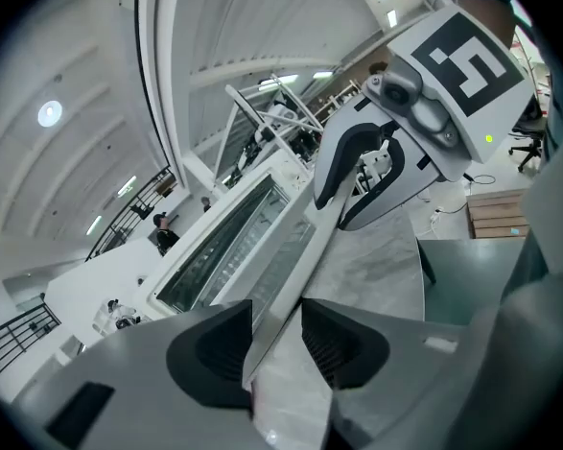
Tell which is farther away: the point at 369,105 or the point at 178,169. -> point at 178,169
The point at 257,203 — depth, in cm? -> 30.5
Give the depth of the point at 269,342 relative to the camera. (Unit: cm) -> 8.4
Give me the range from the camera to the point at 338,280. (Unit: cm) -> 27.6
